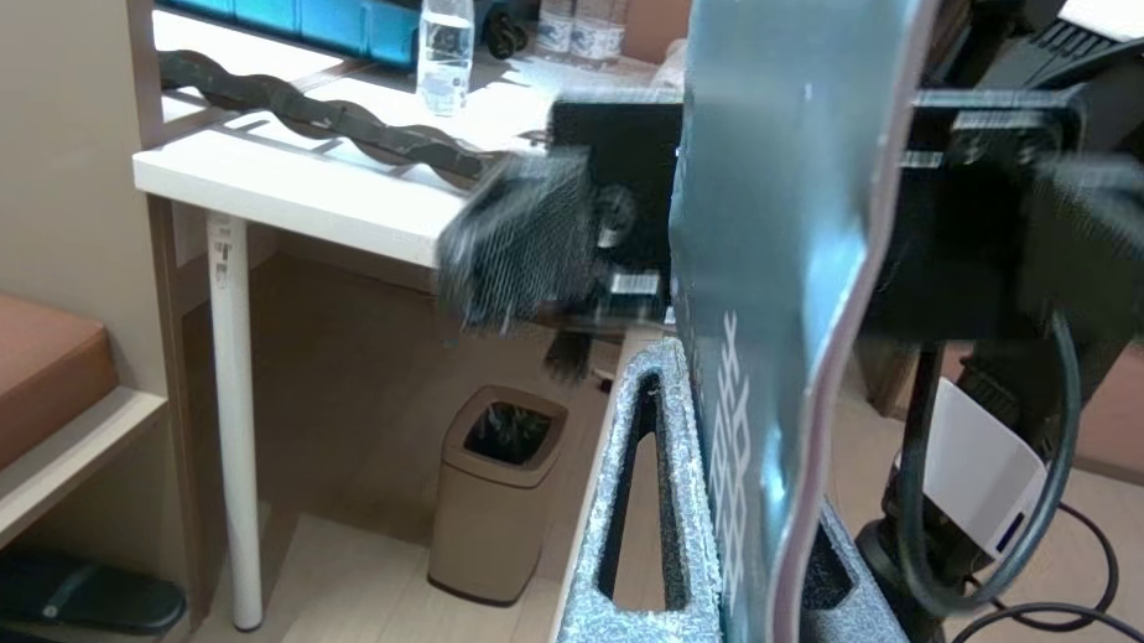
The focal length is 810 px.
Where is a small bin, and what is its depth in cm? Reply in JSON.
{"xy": [499, 487], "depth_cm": 119.9}
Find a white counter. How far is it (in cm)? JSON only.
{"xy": [320, 192], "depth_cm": 79.4}
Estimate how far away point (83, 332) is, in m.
0.863
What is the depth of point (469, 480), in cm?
120.4
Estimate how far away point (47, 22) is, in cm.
72.3
